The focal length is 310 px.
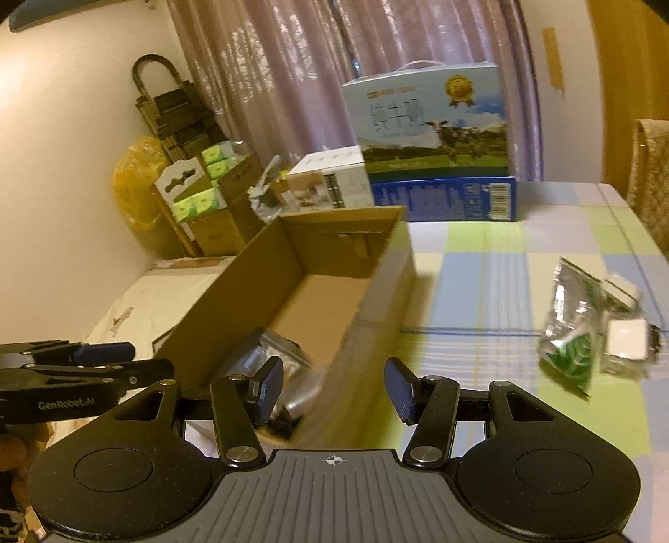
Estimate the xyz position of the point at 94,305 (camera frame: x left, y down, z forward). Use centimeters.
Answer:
(125.4, 8.5, 129.0)

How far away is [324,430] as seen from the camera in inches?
9.01

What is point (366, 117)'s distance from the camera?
1.610ft

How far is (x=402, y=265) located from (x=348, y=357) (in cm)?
17.9

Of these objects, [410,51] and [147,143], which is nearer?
[410,51]

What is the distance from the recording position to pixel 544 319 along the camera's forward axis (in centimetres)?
34.3

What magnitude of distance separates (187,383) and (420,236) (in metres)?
0.459

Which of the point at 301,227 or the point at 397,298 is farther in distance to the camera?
the point at 301,227

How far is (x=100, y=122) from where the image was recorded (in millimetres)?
1144

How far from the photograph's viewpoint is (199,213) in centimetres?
117.9

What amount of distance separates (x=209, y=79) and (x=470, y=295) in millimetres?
2026

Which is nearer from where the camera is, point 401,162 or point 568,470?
point 568,470

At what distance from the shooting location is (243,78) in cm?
147.1

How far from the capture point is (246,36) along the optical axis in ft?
4.130

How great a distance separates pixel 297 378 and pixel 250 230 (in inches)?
42.84

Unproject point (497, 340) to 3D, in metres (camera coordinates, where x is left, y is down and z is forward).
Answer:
(-0.204, 0.064, 0.350)

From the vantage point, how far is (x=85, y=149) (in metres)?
1.101
